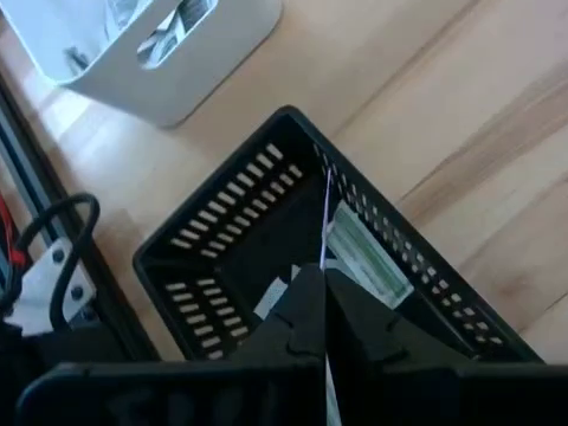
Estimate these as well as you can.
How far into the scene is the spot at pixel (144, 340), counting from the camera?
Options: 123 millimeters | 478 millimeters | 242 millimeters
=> 242 millimeters
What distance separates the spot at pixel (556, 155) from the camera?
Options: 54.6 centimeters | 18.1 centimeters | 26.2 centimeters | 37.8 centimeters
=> 18.1 centimeters
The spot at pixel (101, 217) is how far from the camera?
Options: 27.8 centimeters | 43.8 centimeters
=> 27.8 centimeters
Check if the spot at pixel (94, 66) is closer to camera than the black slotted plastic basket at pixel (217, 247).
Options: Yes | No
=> Yes
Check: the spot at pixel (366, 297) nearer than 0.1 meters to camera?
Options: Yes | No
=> Yes
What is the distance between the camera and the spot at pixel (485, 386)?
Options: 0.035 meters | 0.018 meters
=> 0.035 meters
